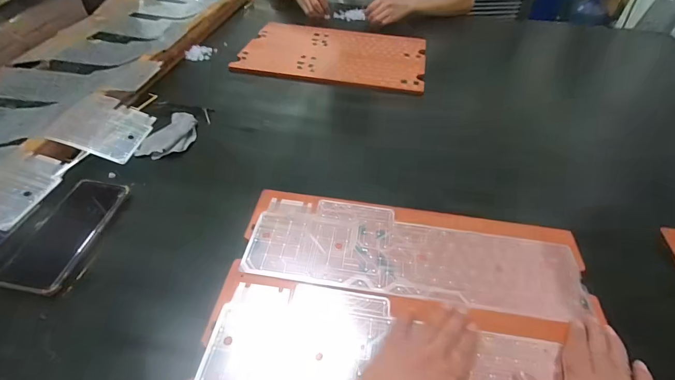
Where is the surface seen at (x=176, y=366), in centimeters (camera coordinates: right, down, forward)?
(-19.4, 21.2, 42.4)

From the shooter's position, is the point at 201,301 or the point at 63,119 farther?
the point at 63,119

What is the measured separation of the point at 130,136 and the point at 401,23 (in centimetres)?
94.6

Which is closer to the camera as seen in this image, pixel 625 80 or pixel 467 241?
pixel 467 241

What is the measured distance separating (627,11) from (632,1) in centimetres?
5.3

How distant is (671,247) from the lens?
47.3 centimetres

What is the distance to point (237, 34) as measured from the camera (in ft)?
3.052

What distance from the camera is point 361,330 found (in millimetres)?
379

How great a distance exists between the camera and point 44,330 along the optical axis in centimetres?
37.9

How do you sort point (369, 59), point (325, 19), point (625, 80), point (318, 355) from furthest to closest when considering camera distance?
point (625, 80) > point (325, 19) > point (369, 59) > point (318, 355)

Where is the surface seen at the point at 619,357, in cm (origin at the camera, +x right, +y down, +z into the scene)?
(28.3, 16.8, 35.5)

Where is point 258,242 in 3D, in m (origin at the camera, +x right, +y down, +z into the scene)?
(-0.102, 0.067, 0.454)

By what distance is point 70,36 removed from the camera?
0.979m

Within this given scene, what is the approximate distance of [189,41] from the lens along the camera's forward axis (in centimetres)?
85.0

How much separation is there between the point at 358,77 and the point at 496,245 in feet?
1.559

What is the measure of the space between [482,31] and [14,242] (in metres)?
2.443

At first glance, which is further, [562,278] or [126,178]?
[126,178]

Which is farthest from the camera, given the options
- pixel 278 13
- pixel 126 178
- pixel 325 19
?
pixel 278 13

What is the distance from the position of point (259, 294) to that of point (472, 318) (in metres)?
0.240

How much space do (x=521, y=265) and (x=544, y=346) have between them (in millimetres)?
102

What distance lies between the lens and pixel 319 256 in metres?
0.444

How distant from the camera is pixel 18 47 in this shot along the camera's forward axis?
0.914m

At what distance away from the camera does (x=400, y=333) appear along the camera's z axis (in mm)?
367
